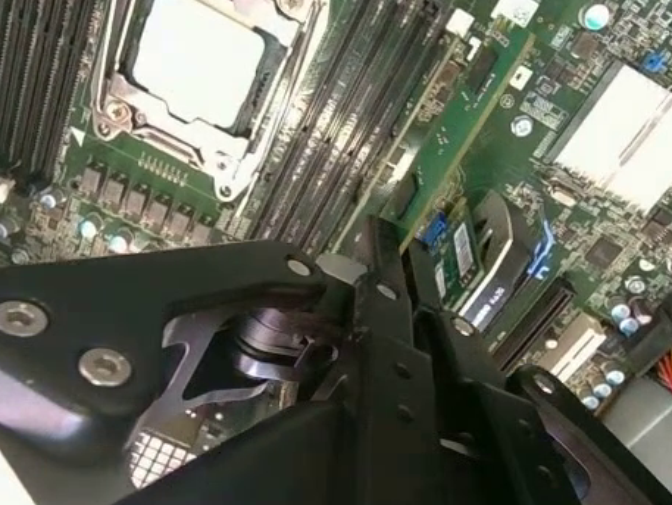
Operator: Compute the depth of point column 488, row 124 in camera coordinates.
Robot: About 9.0 in from the camera.
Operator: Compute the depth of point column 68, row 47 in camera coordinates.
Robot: About 9.1 in from the camera.
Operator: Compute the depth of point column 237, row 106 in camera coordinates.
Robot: About 9.1 in from the camera.
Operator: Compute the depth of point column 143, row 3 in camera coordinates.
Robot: About 8.6 in from the camera.
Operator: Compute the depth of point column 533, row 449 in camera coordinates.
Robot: About 3.5 in from the camera.
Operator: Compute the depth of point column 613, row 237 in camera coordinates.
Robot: About 9.5 in from the camera.
